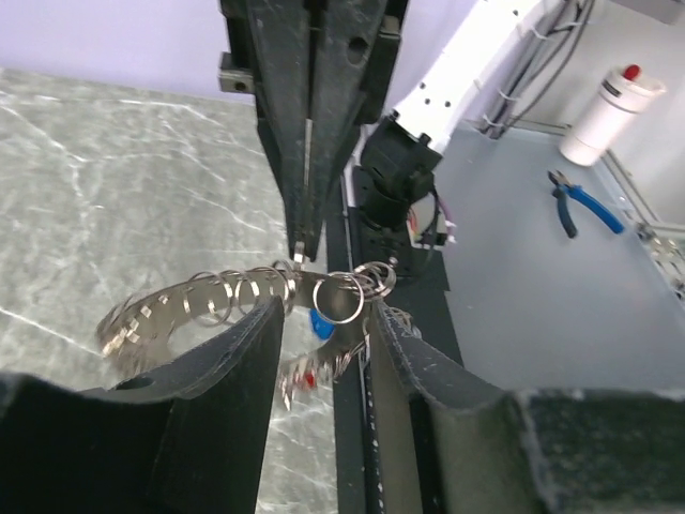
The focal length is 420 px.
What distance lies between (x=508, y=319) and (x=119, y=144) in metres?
0.57

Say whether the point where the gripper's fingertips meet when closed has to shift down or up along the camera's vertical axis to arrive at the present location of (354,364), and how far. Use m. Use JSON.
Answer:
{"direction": "down", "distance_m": 0.095}

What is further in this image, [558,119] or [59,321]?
[558,119]

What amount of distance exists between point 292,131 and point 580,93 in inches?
36.64

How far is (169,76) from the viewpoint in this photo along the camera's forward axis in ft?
2.29

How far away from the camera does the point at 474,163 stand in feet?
2.36

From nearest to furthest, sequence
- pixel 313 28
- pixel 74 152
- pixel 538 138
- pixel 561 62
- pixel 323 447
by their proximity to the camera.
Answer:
pixel 313 28 < pixel 323 447 < pixel 74 152 < pixel 561 62 < pixel 538 138

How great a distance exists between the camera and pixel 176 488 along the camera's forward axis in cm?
6.4

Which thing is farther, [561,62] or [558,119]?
[558,119]

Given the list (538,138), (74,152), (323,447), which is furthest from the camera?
(538,138)

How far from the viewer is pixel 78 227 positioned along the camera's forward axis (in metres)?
0.48

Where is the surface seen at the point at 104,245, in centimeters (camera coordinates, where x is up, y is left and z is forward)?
(1.6, 26.9, 47.3)

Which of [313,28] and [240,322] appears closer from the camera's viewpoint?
[240,322]

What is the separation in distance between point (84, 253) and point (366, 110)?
1.327 feet

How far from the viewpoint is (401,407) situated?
2.72 inches

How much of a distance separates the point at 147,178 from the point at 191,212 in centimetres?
8.2

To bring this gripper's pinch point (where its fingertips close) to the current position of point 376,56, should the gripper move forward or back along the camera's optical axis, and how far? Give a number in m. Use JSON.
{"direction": "forward", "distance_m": 0.025}

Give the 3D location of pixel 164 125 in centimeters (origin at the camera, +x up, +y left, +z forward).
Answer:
(19.8, 26.2, 61.7)

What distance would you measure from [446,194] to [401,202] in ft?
0.54

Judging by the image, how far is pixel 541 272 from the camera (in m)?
0.59

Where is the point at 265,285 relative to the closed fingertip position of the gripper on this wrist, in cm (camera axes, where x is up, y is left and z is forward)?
(0.8, 2.3, 1.4)

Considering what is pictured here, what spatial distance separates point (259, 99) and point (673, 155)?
1.18 meters

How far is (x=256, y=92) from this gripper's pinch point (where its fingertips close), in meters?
0.10

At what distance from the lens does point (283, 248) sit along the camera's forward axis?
1.719 ft

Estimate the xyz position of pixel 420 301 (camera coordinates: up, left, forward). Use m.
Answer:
(-0.051, -0.097, 0.514)

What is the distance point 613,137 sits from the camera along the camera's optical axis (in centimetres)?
74.3

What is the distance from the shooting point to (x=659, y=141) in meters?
0.96
